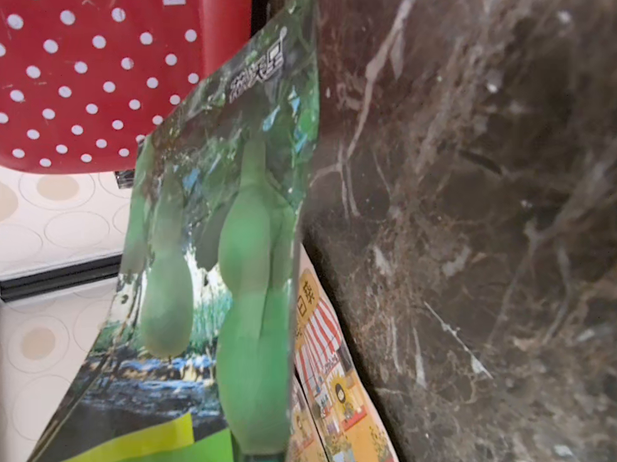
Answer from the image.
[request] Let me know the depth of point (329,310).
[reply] The estimated depth of point (329,310) from the camera is 24.5 cm.
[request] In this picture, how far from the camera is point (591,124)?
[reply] Along the camera's viewing axis, point (591,124) is 9.5 cm out.
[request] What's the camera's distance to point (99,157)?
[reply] The distance between the lens and point (99,157) is 26.9 cm.
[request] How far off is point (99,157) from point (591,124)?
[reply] Straight-line distance, point (591,124) to point (99,157): 26.2 cm.
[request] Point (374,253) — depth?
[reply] Relative to the camera, point (374,253) sits at a depth of 18.7 cm.
